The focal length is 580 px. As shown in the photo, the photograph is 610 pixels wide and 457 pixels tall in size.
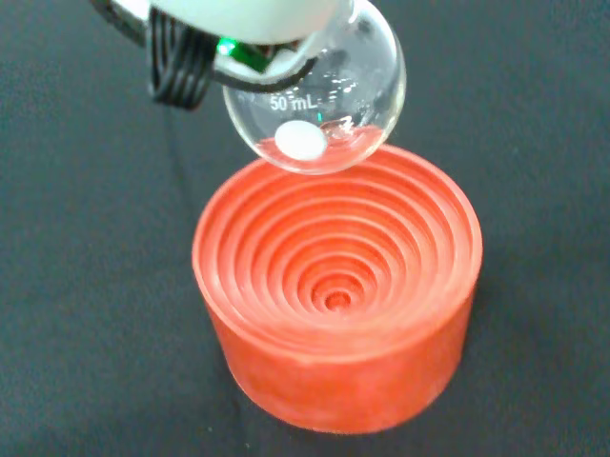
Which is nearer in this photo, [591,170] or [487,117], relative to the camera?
[591,170]

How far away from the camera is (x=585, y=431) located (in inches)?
7.64

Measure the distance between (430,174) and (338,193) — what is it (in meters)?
0.035

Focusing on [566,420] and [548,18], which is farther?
[548,18]

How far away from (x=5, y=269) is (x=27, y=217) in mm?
32

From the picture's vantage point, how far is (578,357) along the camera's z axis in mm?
212

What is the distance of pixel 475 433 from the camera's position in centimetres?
19.6

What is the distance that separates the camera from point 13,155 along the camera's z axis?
31.4cm

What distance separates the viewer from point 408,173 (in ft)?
0.698

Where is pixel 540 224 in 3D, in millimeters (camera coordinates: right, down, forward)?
(101, -2, 255)

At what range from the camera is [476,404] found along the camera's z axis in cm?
20.3

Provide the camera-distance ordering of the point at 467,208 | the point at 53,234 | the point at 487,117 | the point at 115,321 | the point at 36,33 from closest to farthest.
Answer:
1. the point at 467,208
2. the point at 115,321
3. the point at 53,234
4. the point at 487,117
5. the point at 36,33

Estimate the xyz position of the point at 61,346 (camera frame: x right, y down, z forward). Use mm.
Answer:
(-97, 46, 231)

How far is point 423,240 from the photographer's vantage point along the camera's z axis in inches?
8.06

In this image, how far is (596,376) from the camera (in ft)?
0.678

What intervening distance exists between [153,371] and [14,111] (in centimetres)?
20.5

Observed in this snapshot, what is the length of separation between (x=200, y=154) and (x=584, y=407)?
20.8 cm

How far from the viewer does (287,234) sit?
0.713ft

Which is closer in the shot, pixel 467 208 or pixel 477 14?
pixel 467 208

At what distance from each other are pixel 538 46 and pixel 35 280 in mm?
300

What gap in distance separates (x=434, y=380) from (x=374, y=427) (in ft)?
0.085

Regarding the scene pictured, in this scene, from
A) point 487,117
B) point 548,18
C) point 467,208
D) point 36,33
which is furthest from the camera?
point 36,33

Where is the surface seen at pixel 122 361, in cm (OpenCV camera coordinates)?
(-7.1, 5.1, 22.4)
